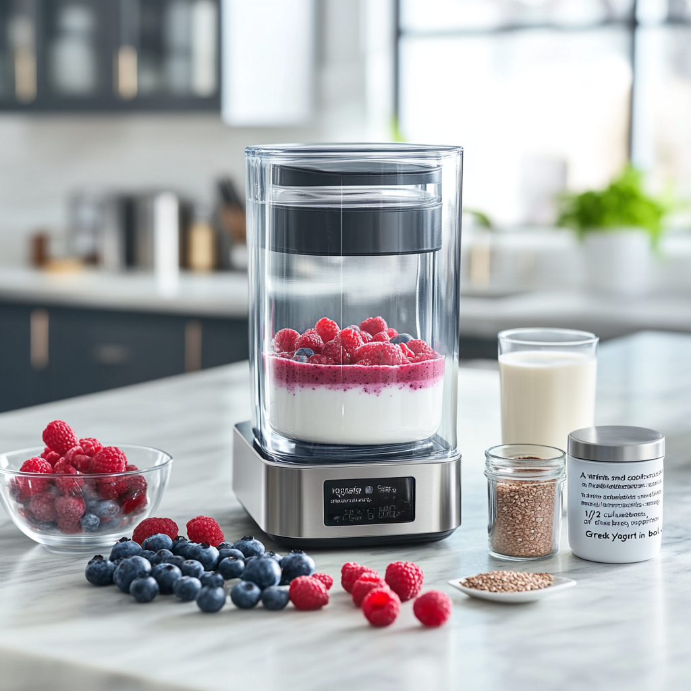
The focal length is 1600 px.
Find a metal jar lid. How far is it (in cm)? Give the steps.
Location: (616, 443)
Edges: (569, 443), (664, 444)
Apparent span = √((664 − 569)² + (444 − 443)²) = 95 px
True span ≈ 5.9 cm
Depth = focal length × true span ÷ apparent span = 1600 × 5.9 ÷ 95 = 99.4 cm
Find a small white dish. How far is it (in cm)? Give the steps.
Location: (517, 596)
Edges: (449, 584), (574, 584)
Apparent span = 574 − 449 = 125 px
True span ≈ 7.2 cm
Depth = focal length × true span ÷ apparent span = 1600 × 7.2 ÷ 125 = 92.2 cm
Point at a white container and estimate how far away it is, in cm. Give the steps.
Location: (615, 492)
Edges: (615, 563), (616, 425)
Apparent span = √((616 − 615)² + (563 − 425)²) = 138 px
True span ≈ 8.5 cm
Depth = focal length × true span ÷ apparent span = 1600 × 8.5 ÷ 138 = 98.6 cm
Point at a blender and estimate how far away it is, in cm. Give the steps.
Location: (351, 343)
Edges: (349, 544), (354, 146)
Apparent span = √((354 − 349)² + (544 − 146)²) = 398 px
True span ≈ 25.5 cm
Depth = focal length × true span ÷ apparent span = 1600 × 25.5 ÷ 398 = 102.5 cm
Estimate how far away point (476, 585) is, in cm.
92.5
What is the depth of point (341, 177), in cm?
100.7
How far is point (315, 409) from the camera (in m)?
1.013
